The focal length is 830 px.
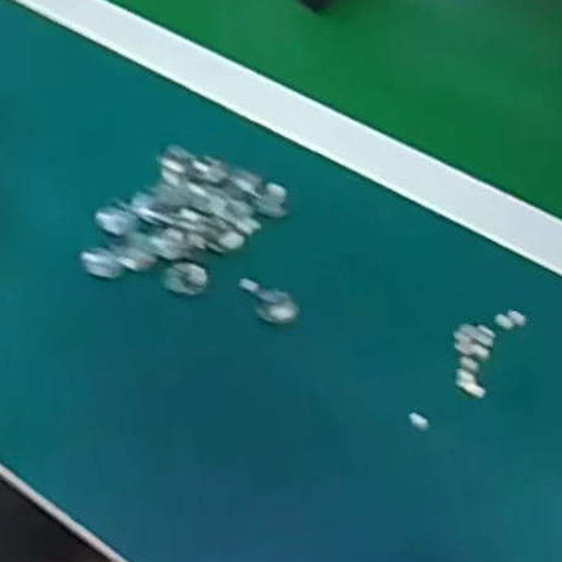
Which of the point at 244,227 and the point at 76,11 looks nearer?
the point at 244,227

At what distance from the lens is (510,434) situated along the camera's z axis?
0.470m

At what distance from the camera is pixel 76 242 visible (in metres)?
0.545

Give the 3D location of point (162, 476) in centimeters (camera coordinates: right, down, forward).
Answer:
(-7.5, 12.4, 52.2)

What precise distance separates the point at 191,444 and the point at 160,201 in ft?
0.531

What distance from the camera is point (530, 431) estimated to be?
0.473 meters

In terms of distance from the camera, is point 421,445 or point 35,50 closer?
point 421,445

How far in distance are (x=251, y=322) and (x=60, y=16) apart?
332 mm

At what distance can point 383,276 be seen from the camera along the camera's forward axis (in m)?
0.525

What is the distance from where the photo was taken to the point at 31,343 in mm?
518

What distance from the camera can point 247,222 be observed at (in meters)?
0.552

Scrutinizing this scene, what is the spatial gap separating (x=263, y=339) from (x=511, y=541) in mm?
185

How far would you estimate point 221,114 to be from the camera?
1.996 feet

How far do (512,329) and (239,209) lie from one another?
7.55 inches

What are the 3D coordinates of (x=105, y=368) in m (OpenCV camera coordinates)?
(-0.111, 0.056, 0.522)

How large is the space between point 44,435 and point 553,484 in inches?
11.96

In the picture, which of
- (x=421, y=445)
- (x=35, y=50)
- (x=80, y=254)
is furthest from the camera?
(x=35, y=50)

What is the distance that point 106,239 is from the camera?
544mm

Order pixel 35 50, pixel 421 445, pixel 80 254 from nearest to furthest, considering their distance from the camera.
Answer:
pixel 421 445 < pixel 80 254 < pixel 35 50

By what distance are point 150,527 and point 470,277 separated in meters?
0.257

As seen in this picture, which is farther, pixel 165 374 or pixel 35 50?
pixel 35 50

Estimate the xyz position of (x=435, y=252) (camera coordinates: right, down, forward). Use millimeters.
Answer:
(100, -18, 539)

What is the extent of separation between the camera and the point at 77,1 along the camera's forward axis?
0.695 metres
